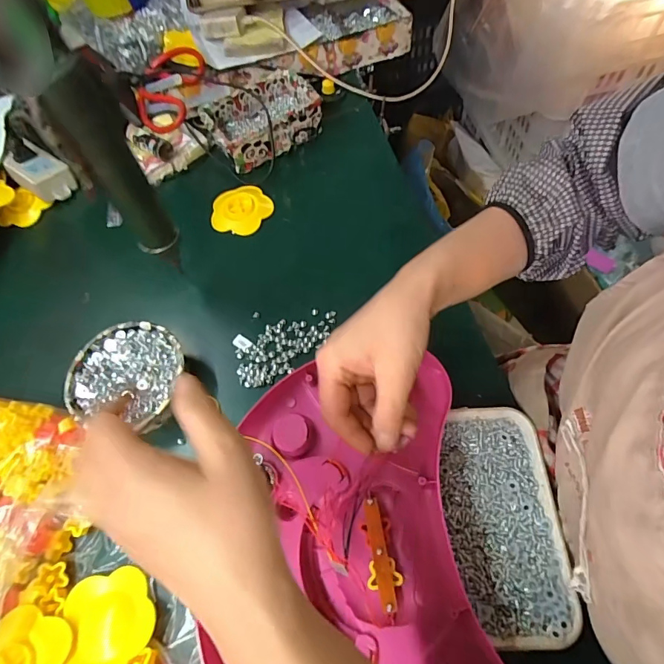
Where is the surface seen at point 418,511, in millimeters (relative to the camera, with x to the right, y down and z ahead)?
(70, 145, 335)

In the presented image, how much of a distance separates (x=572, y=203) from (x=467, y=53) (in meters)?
0.70

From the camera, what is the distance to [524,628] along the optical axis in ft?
1.01

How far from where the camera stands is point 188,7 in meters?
0.62

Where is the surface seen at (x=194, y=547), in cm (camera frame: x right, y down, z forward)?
(-6.1, 9.5, 18.2)

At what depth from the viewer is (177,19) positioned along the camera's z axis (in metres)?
0.63

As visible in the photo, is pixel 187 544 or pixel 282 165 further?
pixel 282 165

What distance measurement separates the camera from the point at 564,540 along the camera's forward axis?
1.078 feet

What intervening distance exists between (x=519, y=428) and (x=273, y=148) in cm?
46.5

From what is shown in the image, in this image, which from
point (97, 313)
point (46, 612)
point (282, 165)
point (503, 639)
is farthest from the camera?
point (282, 165)

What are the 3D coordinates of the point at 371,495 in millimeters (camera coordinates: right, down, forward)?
(33, 137, 347)

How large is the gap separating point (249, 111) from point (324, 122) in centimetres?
11.3

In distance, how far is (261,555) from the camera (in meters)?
0.18

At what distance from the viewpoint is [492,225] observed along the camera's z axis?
1.066 feet

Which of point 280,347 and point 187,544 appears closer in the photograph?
point 187,544

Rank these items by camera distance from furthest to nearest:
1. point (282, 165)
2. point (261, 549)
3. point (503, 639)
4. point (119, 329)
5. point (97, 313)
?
point (282, 165)
point (97, 313)
point (119, 329)
point (503, 639)
point (261, 549)

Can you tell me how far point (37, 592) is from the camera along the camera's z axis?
35.5 centimetres

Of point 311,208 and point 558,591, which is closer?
point 558,591

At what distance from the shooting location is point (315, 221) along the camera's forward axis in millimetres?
534

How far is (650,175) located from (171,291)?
462mm

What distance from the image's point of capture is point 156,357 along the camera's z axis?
0.42 meters

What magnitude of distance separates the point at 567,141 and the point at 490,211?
0.09 m

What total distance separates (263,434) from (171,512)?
7.58 inches
